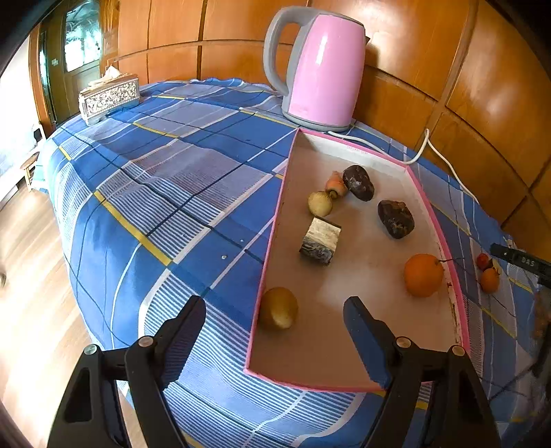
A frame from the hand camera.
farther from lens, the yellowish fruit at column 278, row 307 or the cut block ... cut block
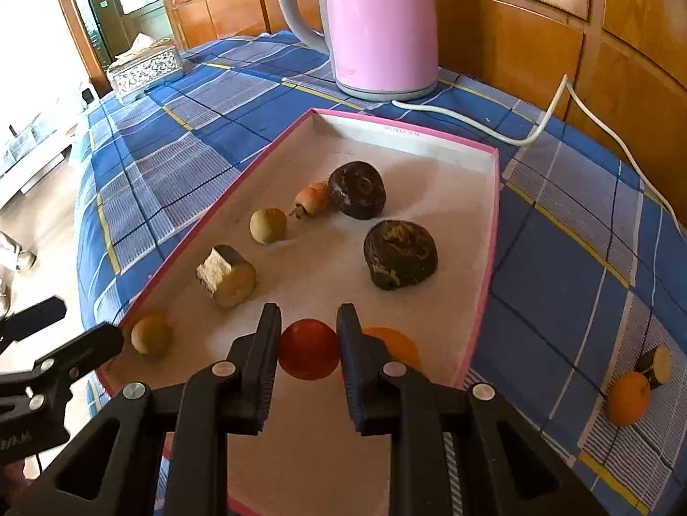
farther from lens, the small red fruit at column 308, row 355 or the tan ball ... tan ball
